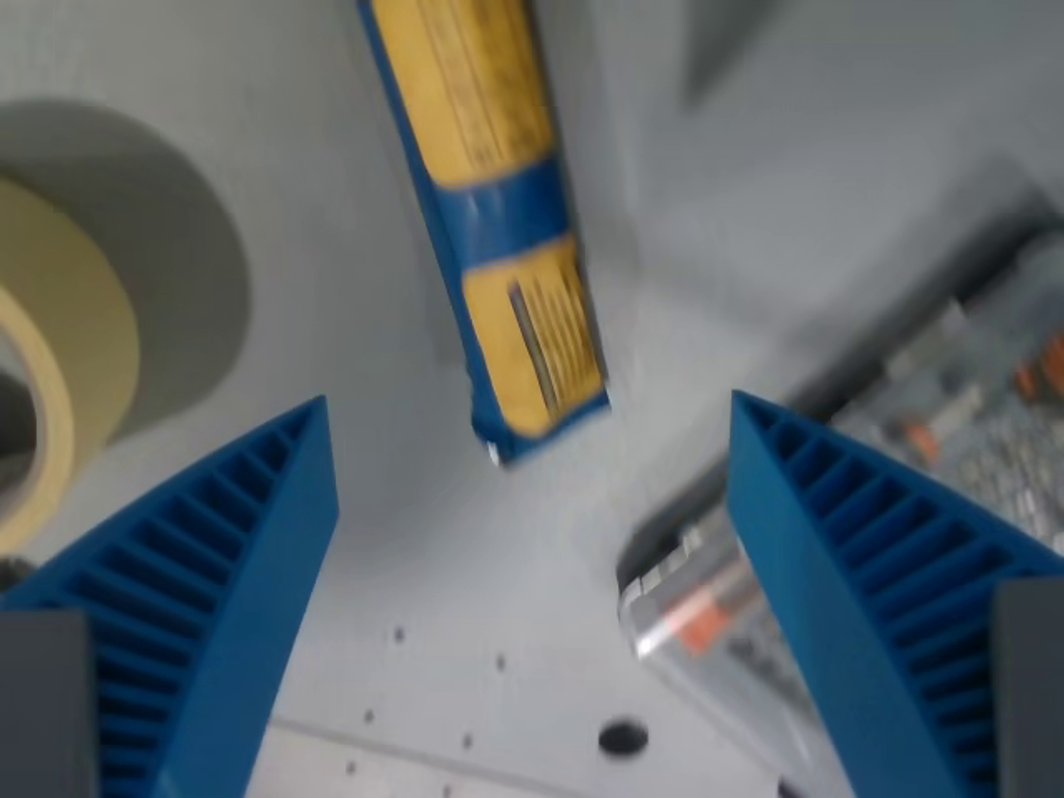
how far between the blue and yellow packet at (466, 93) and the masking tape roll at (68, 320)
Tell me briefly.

Estimated: 114 millimeters.

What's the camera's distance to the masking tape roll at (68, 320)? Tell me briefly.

About 252 millimeters from the camera.

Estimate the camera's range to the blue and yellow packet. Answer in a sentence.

It's 237 millimeters away.

